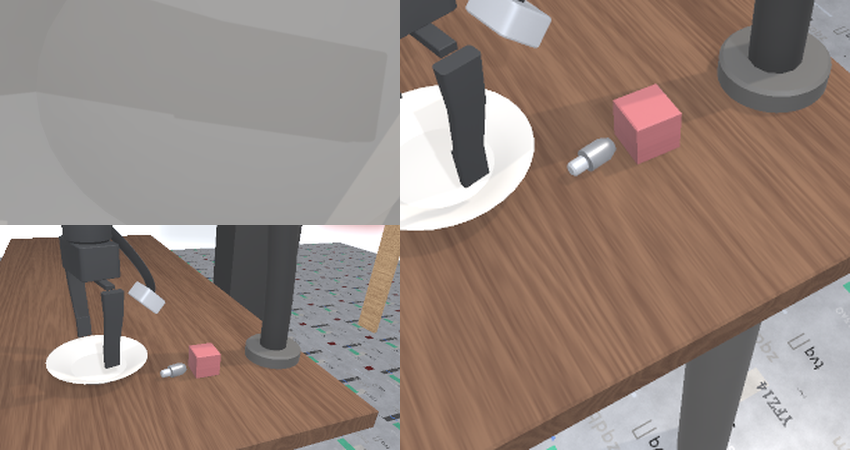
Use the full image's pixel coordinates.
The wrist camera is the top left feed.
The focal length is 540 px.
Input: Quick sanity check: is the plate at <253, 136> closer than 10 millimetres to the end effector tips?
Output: no
